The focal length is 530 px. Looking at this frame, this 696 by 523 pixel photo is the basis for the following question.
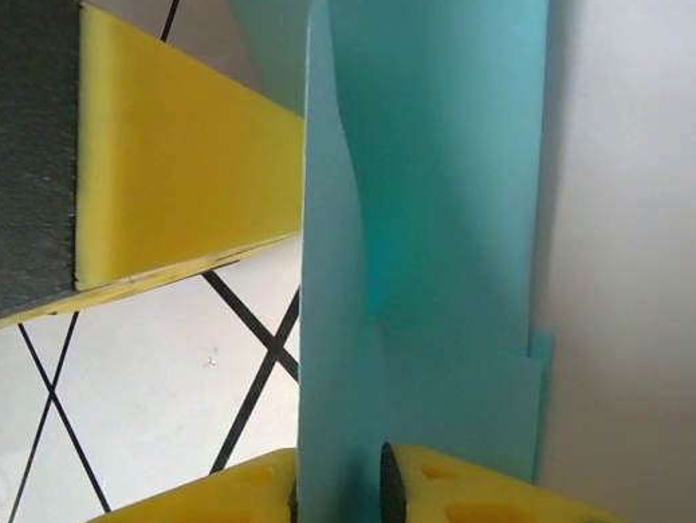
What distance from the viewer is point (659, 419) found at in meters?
0.076

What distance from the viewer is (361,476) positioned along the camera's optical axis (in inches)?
3.60

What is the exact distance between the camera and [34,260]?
65 millimetres

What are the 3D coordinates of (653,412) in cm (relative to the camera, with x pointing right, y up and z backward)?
(4.4, -2.2, -7.7)

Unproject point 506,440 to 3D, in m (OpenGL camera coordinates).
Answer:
(0.027, -0.031, -0.090)

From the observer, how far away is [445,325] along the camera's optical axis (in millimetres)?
99

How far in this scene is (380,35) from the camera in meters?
0.113

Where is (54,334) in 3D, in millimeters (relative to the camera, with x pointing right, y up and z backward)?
(-124, -31, -218)

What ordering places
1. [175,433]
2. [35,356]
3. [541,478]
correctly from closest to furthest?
1. [541,478]
2. [175,433]
3. [35,356]

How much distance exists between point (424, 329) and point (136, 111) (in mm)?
63

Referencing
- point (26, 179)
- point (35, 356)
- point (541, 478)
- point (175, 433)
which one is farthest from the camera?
point (35, 356)

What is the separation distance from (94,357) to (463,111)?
16.1 cm

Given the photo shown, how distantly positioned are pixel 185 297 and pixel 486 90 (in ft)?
0.337

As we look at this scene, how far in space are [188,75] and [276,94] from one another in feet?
0.223

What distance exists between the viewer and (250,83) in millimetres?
141

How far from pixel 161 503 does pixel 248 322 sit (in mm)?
70

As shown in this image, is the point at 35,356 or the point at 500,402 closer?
the point at 500,402

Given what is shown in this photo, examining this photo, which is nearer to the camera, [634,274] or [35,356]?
[634,274]

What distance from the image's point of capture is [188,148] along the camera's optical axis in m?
0.069

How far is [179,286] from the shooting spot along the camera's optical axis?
158mm

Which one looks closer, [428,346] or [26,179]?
[26,179]

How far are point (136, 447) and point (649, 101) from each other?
6.63 inches

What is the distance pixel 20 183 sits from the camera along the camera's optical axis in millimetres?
64
